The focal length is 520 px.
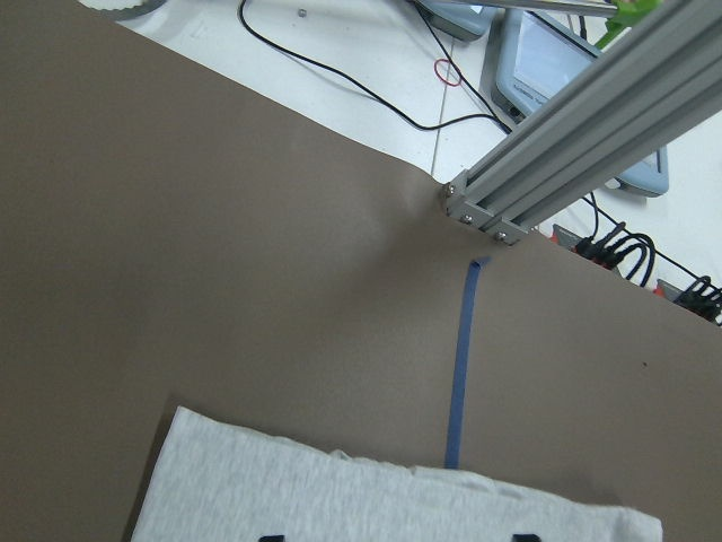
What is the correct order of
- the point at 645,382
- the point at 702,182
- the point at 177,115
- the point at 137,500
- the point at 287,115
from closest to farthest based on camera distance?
the point at 137,500
the point at 177,115
the point at 287,115
the point at 645,382
the point at 702,182

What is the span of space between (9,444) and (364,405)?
0.590 feet

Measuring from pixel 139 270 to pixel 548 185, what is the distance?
10.32 inches

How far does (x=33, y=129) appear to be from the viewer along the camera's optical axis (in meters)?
0.291

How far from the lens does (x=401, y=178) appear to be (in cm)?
39.9

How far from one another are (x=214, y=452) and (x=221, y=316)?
7.3 cm

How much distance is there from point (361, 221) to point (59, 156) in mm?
188

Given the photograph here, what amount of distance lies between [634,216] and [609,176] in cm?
44.5

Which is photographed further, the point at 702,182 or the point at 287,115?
the point at 702,182

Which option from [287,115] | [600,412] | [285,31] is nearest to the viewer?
[287,115]

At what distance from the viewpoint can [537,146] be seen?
328 millimetres

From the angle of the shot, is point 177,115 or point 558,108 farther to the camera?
point 177,115

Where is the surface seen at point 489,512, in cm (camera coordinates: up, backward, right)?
(-14.8, -32.7, 7.9)

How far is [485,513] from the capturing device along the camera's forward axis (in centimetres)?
32.5

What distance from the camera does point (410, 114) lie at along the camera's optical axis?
59.6 cm

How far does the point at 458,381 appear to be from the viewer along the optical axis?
1.164 ft

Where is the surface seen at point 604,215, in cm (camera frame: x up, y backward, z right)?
(7.4, -65.5, 30.3)

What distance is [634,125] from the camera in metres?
0.294

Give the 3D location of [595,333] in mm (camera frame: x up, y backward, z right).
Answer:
(-49, -436, 194)

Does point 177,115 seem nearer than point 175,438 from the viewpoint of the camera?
No

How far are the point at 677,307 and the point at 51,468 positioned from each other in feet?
1.715

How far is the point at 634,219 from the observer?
0.719 metres

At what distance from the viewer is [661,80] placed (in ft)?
0.883
